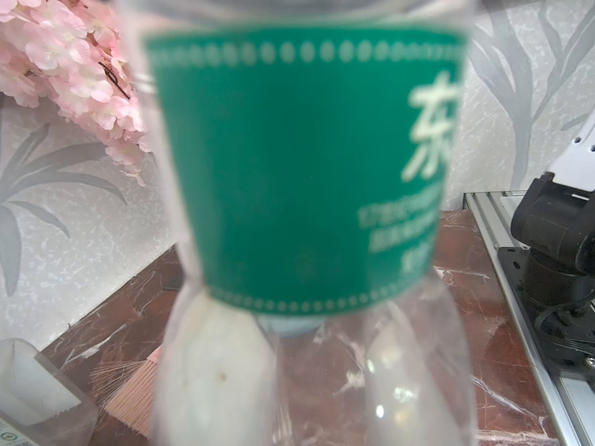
Input: How much distance separates the camera from the spot at pixel (95, 234)?
Output: 57.5 cm
Input: Give me the range from the camera to the spot at pixel (539, 233).
Output: 24.4 cm
Input: closest to cam between the spot at pixel (568, 52) and the spot at pixel (560, 232)?
Output: The spot at pixel (560, 232)
Input: Determine the distance from the spot at pixel (100, 352) to the spot at pixel (137, 336).
Output: 5.4 cm
Input: The spot at pixel (95, 234) from the spot at pixel (560, 232), distance?
Output: 77.6 cm
Input: What is the distance between the spot at pixel (539, 233) and the spot at pixel (568, 52), measured point to point?
Output: 40.0 cm
Input: Find the distance between the spot at pixel (137, 336) and the camera.
Output: 43.5 cm
